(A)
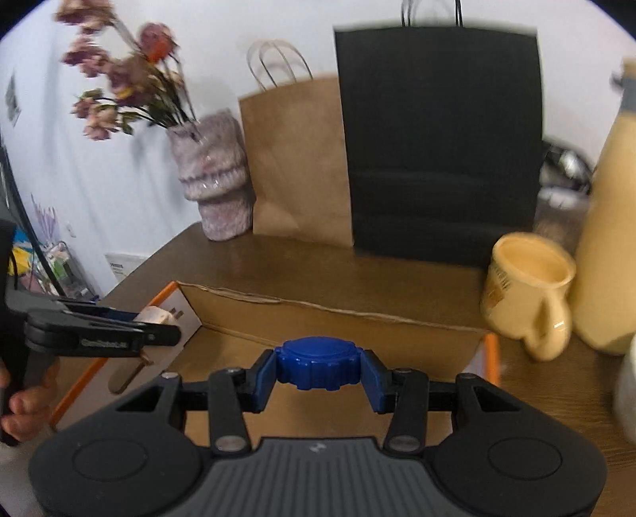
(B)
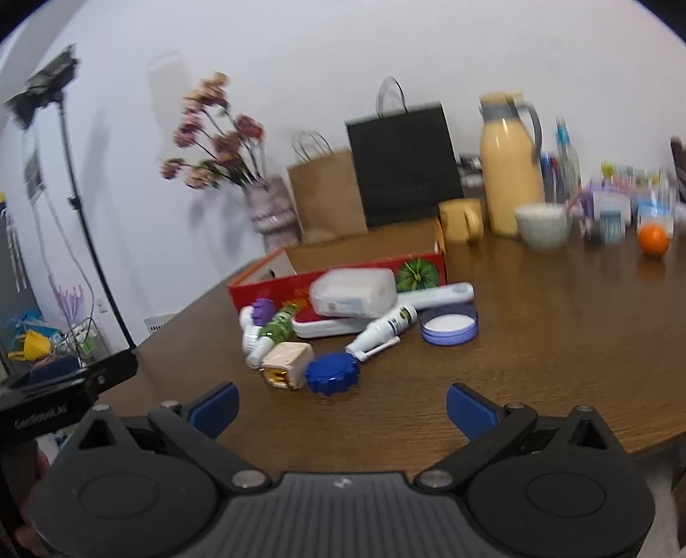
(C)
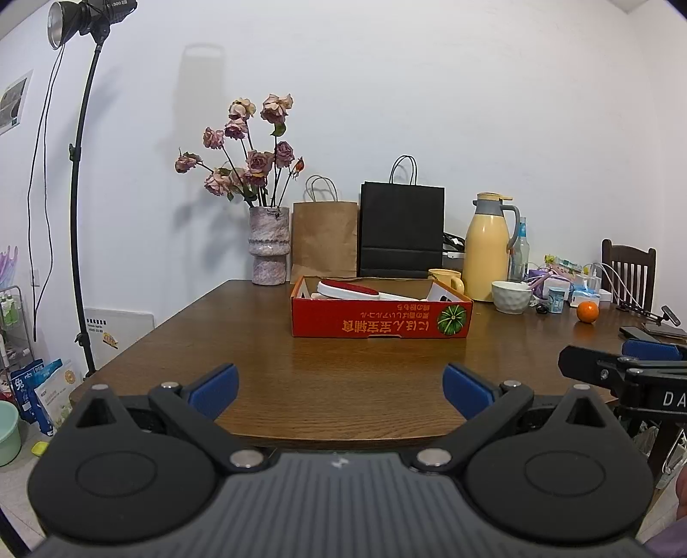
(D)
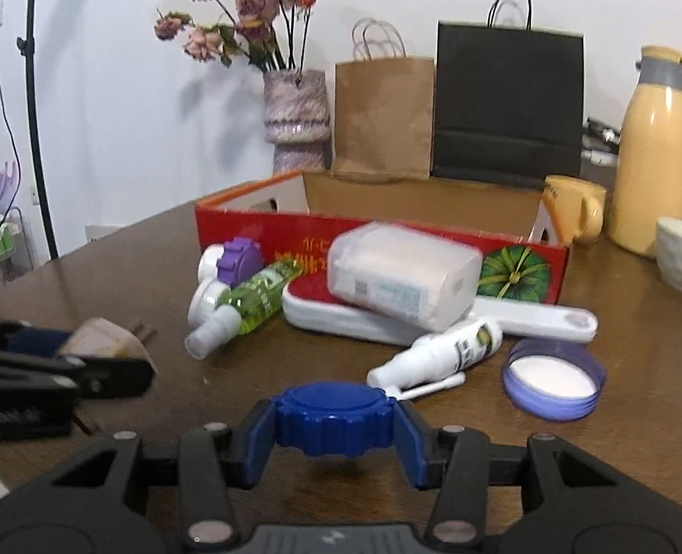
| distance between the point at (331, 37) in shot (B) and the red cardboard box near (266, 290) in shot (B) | 799 mm |
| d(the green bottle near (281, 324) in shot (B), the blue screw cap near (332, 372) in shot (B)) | 139 mm |
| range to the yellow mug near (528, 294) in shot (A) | 232 mm |
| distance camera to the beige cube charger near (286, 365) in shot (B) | 308 mm |
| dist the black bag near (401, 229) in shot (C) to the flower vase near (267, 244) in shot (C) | 403 mm |
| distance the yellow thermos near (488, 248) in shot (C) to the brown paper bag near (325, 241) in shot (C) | 492 mm |
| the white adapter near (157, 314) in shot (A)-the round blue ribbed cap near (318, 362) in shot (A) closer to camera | the round blue ribbed cap |
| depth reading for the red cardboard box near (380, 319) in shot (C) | 549 mm |
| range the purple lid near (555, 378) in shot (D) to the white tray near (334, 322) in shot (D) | 154 mm |
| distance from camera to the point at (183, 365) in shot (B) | 435 mm |
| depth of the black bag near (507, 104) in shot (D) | 607 mm |
